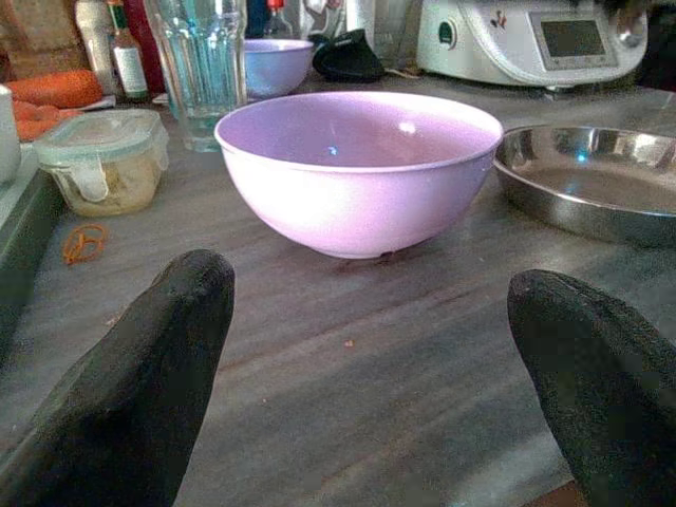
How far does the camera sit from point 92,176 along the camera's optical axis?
255 millimetres

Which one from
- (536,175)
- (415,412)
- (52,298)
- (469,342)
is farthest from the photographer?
(536,175)

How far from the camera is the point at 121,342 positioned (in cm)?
6.3

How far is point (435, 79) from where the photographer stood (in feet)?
2.15

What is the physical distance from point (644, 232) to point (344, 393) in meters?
0.18

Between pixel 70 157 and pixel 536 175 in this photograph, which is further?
pixel 536 175

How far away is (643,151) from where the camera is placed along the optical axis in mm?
302

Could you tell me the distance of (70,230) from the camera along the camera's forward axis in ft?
0.83

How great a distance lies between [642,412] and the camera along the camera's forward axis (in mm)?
62

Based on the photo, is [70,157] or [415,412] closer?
[415,412]

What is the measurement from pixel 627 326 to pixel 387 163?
0.729 ft

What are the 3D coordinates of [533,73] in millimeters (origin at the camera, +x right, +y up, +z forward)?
(247, 229, 541)

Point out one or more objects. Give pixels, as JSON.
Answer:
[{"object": "bowl", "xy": [359, 168]}]

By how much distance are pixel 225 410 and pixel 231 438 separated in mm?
11

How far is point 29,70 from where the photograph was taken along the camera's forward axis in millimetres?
503

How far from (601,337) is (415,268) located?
0.14m

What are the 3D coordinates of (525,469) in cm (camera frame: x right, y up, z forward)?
(5.6, -6.6, 12.9)

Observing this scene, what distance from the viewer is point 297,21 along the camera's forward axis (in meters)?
0.67
